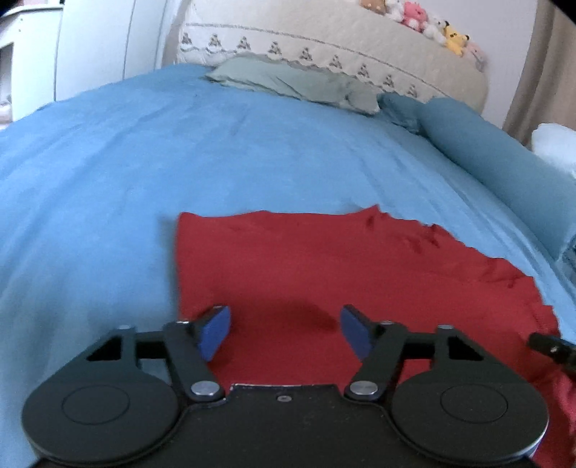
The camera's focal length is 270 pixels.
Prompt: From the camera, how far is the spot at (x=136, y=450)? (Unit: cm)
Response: about 3.5 centimeters

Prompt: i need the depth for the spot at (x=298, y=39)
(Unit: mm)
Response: about 1042 millimeters

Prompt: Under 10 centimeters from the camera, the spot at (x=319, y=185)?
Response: no

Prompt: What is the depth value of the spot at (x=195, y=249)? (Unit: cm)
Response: about 17.1 centimeters

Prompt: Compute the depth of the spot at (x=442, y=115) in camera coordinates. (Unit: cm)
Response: about 77.9 centimeters

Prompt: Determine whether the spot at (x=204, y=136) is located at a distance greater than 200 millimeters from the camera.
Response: yes

